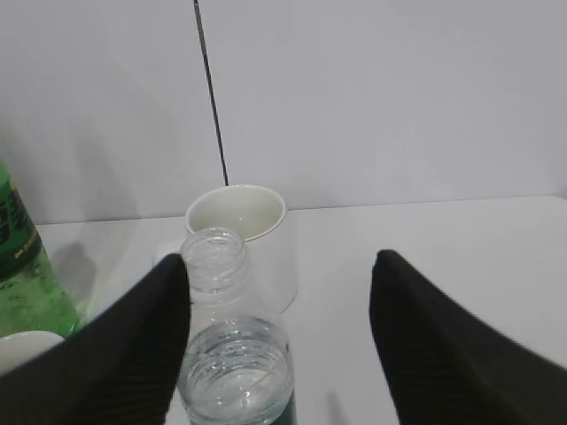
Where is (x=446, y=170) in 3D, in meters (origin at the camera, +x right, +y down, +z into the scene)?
(0.169, -0.027, 0.460)

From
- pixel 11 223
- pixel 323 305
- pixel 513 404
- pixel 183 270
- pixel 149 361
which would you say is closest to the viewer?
pixel 513 404

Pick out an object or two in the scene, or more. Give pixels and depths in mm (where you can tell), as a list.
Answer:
- white mug (244,235)
- cestbon (235,354): 187 mm

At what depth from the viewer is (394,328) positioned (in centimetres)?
10.0

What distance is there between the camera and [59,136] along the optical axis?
44.9 centimetres

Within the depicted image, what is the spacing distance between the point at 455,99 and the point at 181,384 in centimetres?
35.3

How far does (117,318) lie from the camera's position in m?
0.085

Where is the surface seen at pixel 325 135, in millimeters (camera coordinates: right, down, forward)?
(41, -62, 441)

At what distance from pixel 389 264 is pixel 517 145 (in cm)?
40.0

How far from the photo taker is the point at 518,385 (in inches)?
2.45

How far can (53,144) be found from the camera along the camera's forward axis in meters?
0.455

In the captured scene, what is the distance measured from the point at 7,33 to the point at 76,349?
418 mm

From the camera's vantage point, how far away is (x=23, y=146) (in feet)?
1.500

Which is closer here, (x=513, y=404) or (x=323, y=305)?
(x=513, y=404)

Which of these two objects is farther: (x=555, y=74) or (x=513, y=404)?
(x=555, y=74)

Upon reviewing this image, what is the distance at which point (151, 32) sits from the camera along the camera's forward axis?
38.7cm

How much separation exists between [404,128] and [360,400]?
0.262m

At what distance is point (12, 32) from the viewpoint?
1.282ft
